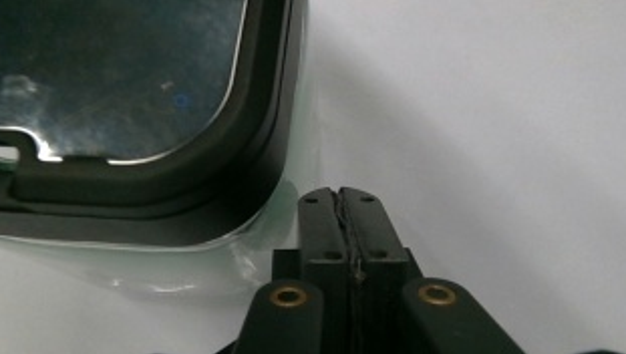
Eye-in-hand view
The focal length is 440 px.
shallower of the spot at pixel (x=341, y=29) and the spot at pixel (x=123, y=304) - The spot at pixel (x=123, y=304)
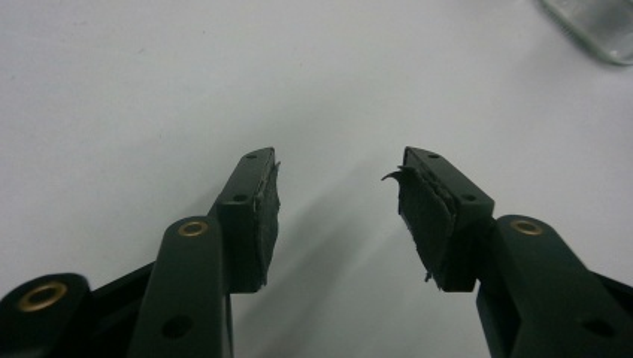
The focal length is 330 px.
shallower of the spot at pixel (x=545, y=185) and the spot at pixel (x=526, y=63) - The spot at pixel (x=545, y=185)
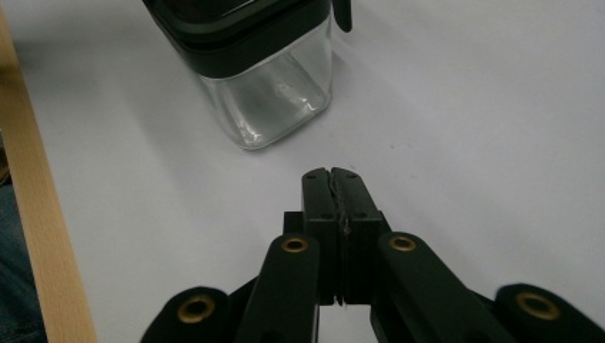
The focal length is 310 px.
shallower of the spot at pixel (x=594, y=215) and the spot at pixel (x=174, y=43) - The spot at pixel (x=174, y=43)
